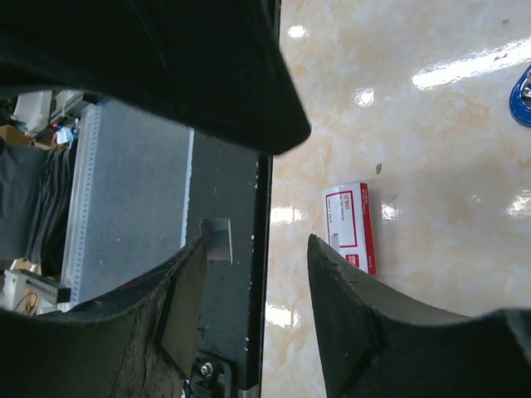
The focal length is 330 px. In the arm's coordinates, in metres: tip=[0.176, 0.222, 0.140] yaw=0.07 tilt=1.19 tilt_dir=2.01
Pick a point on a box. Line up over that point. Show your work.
Box: pixel (349, 228)
Going straight down, the gripper lands at: (365, 250)
Error right in the image: about -0.011 m
Error up in the image: about 0.017 m
Image right, in the arm's axes = (cos(yaw), sin(yaw)) = (cos(0.07), sin(0.07)) = (0.998, 0.070)
Image up, in the arm's axes = (-sin(yaw), cos(yaw)) = (-0.070, 0.998)
Move = error right * image right + error up * image up = -0.011 * (0.998, 0.070) + 0.017 * (-0.070, 0.998) = (-0.012, 0.016) m
Target = tip + move = (0.176, 0.222) + (-0.012, 0.016) = (0.164, 0.238) m
Length of the move = sqrt((-0.012)^2 + 0.016^2) = 0.02000 m
Lined up before moving (within 0.02 m)? 0.02000 >= 0.02, so no
